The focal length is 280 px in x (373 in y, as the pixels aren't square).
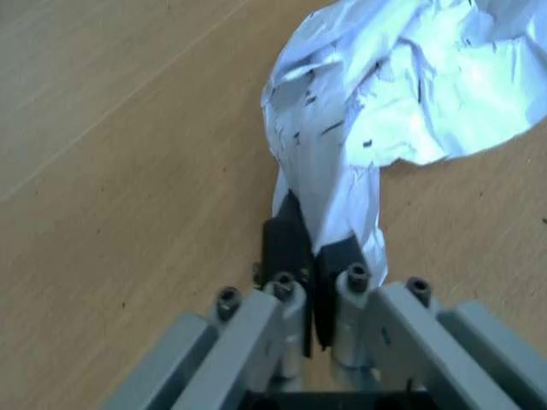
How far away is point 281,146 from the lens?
0.423ft

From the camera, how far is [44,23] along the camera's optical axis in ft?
0.726

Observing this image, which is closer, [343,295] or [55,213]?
[343,295]

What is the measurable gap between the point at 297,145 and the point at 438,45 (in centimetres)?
9.3

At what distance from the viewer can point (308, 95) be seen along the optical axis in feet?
0.398

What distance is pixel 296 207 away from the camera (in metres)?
0.122

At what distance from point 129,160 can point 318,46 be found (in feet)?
0.395

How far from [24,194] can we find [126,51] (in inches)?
3.76

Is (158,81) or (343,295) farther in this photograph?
(158,81)

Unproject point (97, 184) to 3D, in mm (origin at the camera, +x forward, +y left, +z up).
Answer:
(164, 104, 10)

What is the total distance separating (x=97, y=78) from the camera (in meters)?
0.191

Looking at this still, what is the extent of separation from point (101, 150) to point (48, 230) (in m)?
0.045

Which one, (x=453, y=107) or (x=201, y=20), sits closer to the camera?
(x=453, y=107)

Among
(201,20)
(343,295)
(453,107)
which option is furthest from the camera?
(201,20)

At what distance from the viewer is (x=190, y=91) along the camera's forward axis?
178 millimetres

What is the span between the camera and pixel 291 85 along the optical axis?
12.8 centimetres

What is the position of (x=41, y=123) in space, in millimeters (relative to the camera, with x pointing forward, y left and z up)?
(184, 155, 43)

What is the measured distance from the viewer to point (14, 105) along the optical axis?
0.193m

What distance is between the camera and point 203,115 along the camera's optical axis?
0.175 meters

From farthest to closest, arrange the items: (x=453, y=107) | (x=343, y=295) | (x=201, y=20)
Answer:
(x=201, y=20)
(x=453, y=107)
(x=343, y=295)

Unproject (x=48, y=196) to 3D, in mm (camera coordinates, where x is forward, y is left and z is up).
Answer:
(164, 134, 5)

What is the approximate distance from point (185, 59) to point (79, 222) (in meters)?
0.101

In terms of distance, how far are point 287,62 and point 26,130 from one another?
0.597 ft
